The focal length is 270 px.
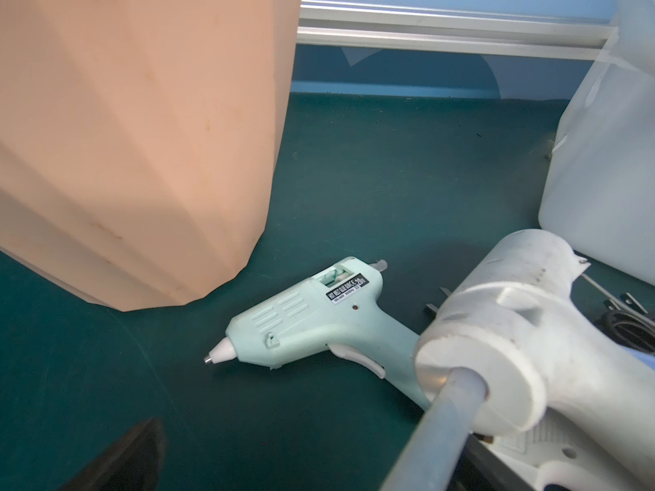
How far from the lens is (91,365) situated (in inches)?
5.20

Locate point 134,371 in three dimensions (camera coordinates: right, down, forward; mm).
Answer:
(-104, 64, 134)

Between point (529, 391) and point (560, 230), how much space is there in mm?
205

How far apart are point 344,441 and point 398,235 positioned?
14.2 centimetres

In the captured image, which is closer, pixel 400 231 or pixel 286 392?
pixel 286 392

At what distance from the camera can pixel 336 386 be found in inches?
5.86

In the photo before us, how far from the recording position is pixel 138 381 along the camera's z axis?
0.432 feet

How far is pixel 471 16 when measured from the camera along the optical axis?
337 millimetres

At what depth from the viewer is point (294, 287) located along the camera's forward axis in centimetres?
15.8

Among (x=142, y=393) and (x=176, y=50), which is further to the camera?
(x=142, y=393)

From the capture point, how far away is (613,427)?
9.6cm

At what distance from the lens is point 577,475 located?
0.12 metres

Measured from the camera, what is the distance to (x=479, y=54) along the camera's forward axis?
36.8cm

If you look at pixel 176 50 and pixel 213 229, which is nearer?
pixel 176 50

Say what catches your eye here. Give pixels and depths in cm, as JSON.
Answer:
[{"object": "white gun", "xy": [527, 340], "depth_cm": 8.6}, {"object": "small mint gun", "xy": [314, 314], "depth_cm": 14.6}, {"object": "tan flower pot", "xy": [81, 128], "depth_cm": 6.0}]

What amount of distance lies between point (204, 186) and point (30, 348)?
0.476ft

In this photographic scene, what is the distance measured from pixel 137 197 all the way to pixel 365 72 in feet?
1.13

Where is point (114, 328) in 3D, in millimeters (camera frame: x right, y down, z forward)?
(-124, 45, 145)
